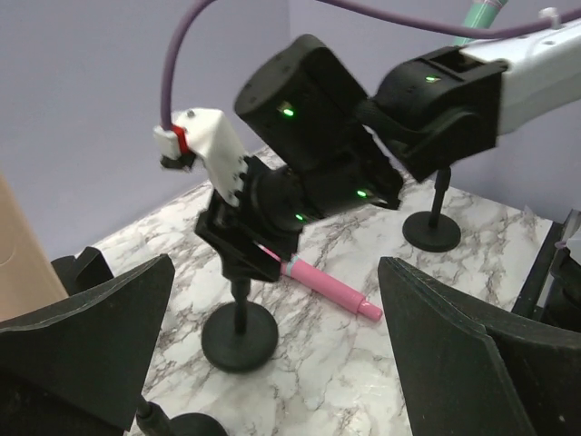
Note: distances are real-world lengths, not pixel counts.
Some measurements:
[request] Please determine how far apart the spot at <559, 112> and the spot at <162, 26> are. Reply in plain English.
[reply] I'd say 775 mm.
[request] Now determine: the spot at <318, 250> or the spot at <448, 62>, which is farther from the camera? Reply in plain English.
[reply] The spot at <318, 250>, I'd say.
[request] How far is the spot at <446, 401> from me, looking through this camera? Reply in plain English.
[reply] 88 mm, roughly.
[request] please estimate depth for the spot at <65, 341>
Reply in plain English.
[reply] It's roughly 79 mm from the lens.
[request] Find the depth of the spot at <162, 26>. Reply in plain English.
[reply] It's roughly 683 mm from the lens.
